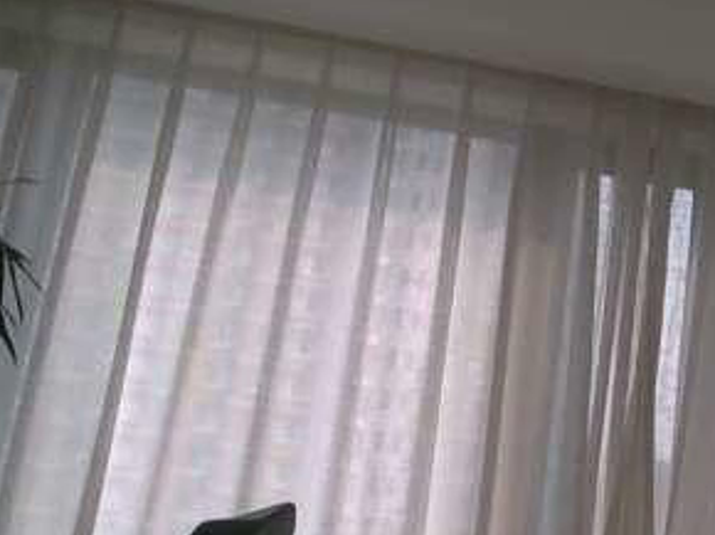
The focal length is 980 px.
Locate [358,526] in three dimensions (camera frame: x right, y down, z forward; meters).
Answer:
(0.006, 0.644, 2.413)

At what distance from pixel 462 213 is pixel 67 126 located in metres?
1.06

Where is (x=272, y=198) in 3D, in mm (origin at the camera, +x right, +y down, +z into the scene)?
(-217, -181, 2615)

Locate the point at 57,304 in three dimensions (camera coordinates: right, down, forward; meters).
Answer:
(-0.741, 0.094, 2.532)

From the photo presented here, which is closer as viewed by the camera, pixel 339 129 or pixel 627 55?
pixel 627 55

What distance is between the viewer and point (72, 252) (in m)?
2.57

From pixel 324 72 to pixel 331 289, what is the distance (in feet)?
2.00

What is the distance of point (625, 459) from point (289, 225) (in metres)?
1.07

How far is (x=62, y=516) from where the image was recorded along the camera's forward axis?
240.4 centimetres

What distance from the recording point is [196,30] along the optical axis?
107.31 inches

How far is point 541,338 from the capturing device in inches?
100.10

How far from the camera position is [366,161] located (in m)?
2.65

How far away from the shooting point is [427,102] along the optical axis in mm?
2696

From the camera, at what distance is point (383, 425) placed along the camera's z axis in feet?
8.12

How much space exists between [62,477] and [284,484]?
1.742 ft

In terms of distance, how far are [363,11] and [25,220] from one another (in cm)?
101.4

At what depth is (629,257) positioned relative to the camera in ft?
8.54

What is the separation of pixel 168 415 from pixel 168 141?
0.72m

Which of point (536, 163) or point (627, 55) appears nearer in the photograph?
point (627, 55)

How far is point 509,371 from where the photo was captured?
99.17 inches
